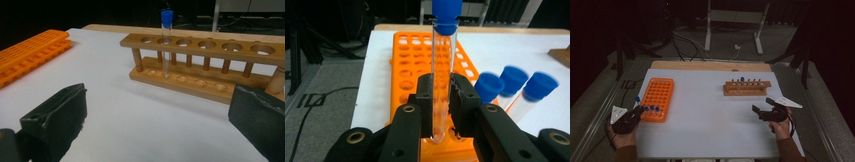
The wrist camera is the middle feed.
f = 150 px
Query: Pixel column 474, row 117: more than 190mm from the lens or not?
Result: No
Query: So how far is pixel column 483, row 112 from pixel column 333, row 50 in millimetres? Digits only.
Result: 1547
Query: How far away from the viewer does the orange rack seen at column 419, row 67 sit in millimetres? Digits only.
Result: 211
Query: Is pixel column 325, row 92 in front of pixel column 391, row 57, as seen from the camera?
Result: No
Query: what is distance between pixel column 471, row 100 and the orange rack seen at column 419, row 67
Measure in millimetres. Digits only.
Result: 143
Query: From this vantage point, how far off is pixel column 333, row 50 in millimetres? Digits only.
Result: 1312
